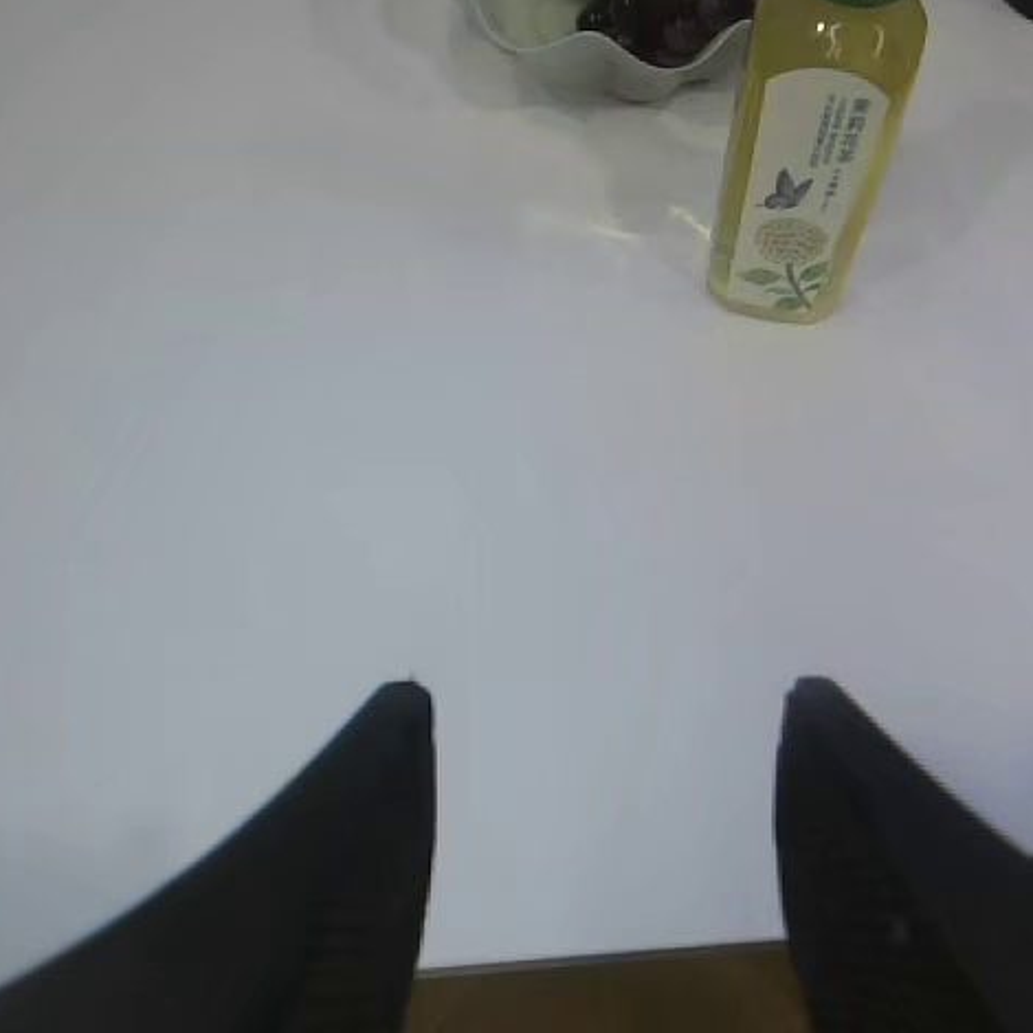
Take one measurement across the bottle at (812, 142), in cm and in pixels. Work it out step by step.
Actual size ~ 5.8 cm
Opposite edges: (733, 124), (889, 161)
Size in the image = sqrt((889 - 733)**2 + (161 - 124)**2) = 160 px
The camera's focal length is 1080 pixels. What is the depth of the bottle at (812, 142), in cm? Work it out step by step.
Distance = focal length * actual size / size in the image = 1080 * 5.8 / 160 = 39.1 cm
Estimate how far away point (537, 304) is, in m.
0.467
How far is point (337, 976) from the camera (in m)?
0.079
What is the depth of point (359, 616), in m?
0.378
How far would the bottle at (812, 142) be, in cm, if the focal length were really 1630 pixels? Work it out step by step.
Distance = focal length * actual size / size in the image = 1630 * 5.8 / 160 = 59.1 cm
